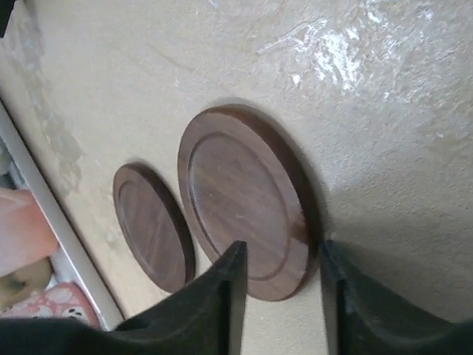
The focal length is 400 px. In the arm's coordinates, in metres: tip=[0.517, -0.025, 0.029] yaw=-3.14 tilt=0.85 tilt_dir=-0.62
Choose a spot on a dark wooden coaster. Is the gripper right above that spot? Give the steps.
Dark wooden coaster: pixel (246, 190)
Where the gripper would land: (295, 241)
Gap right in the picture: about -0.028 m
Gap up in the picture: about 0.013 m
Picture right, in the arm's axes = (cos(yaw), sin(yaw)) = (cos(-3.14), sin(-3.14)) = (-1.000, -0.002)
Picture up, in the arm's axes = (-sin(yaw), cos(yaw)) = (0.002, -1.000)
Move = gap right * picture right + gap up * picture up = -0.028 * (-1.000, -0.002) + 0.013 * (0.002, -1.000) = (0.028, -0.013) m
Target = tip + move = (0.517, -0.025) + (0.028, -0.013) = (0.545, -0.038) m
Length of the move = sqrt(0.028^2 + (-0.013)^2) = 0.031 m
Lined up (within 0.02 m)? 0.031 >= 0.02, so no
